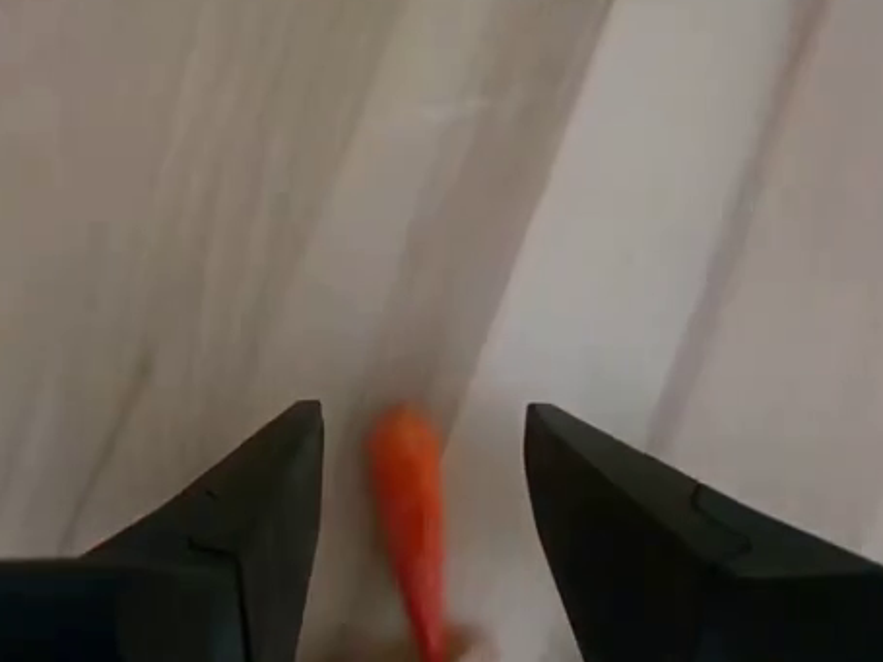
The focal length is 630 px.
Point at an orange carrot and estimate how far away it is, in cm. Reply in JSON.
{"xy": [406, 476], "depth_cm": 13.2}
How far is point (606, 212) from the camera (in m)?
0.145
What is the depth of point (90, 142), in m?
0.149
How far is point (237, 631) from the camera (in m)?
0.061
